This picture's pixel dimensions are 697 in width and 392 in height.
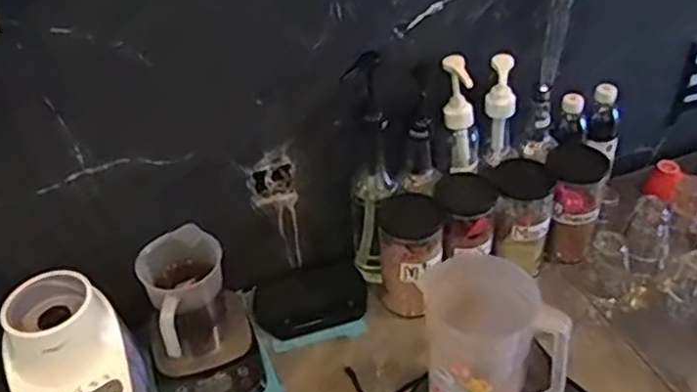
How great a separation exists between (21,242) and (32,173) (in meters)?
0.11

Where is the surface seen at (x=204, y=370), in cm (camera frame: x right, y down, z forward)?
(-20.9, 25.1, 98.2)

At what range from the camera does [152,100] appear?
85.6 cm

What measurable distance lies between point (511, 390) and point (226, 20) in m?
0.60

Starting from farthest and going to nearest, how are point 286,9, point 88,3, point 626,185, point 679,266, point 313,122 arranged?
point 626,185 → point 679,266 → point 313,122 → point 286,9 → point 88,3

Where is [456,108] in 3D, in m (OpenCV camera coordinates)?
(0.160, -0.131, 1.006)

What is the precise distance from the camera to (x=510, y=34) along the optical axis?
39.28 inches

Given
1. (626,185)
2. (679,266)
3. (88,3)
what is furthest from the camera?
(626,185)

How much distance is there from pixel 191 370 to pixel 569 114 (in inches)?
28.10

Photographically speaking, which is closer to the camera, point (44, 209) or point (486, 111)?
point (44, 209)

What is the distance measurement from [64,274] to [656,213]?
901 mm

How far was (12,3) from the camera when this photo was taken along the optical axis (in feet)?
2.35

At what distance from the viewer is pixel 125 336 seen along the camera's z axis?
3.119 feet

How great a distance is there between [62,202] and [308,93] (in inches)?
14.38

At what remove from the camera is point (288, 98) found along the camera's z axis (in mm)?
936

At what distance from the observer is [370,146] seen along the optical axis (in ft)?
3.27

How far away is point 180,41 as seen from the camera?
827mm

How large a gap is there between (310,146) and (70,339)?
41.8 centimetres

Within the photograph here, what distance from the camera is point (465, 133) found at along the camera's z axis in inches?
40.63

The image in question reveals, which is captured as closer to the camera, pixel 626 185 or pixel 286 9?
pixel 286 9

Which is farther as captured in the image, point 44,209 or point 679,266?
point 679,266

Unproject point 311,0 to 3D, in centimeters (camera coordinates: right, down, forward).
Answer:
(-4.8, -25.0, 84.7)

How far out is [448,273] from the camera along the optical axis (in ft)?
2.83
